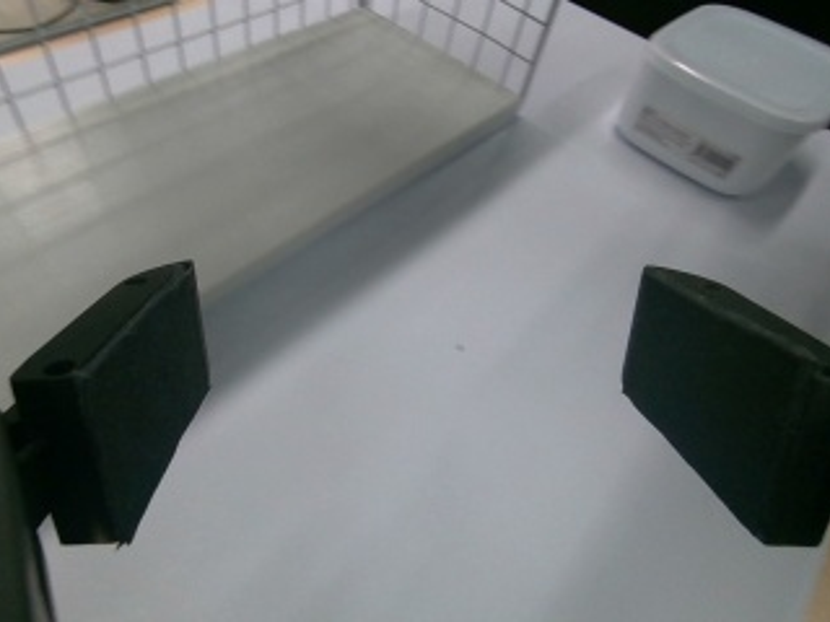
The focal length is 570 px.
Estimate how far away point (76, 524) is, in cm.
7.5
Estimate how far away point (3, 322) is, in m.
0.23
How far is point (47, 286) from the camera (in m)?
0.24
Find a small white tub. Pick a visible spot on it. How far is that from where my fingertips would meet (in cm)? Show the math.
Where the fingertips would meet: at (429, 321), depth ~ 11.2 cm
Small white tub: at (740, 97), depth ~ 32.3 cm
Ahead = object depth - fingertip depth = 32.3 - 11.2 = 21.1 cm
Right of the fingertips ~ 19.9 cm
Down from the fingertips ~ -12.6 cm
Straight-line distance = sqrt(ahead**2 + right**2 + down**2) = sqrt(21.1**2 + 19.9**2 + (-12.6)**2) = 31.6 cm
